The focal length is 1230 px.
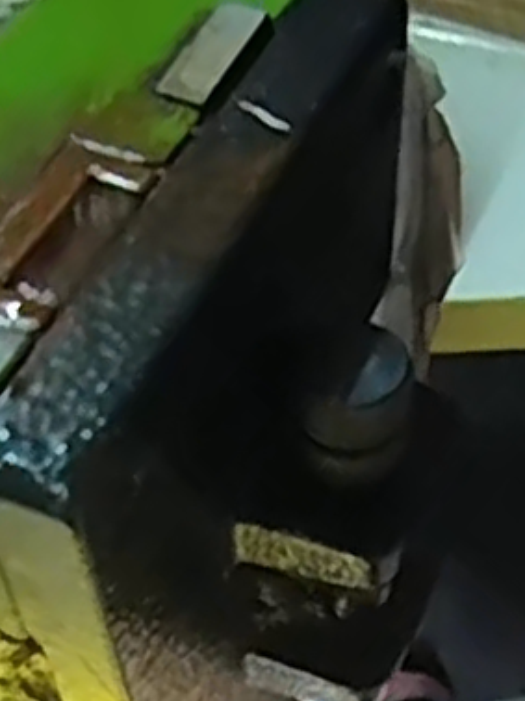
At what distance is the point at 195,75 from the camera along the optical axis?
0.130 m

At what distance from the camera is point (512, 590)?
47.87 inches

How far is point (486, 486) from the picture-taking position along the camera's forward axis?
1.252 meters

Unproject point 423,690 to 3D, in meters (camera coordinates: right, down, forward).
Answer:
(0.143, 0.301, 1.063)

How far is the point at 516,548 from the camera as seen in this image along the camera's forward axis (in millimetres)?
1235

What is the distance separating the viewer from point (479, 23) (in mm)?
716

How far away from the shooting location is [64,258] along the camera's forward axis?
0.118 meters

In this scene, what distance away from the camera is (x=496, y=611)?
119.1cm

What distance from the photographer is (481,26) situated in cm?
71.3

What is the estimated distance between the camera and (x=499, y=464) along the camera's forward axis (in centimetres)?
126.3
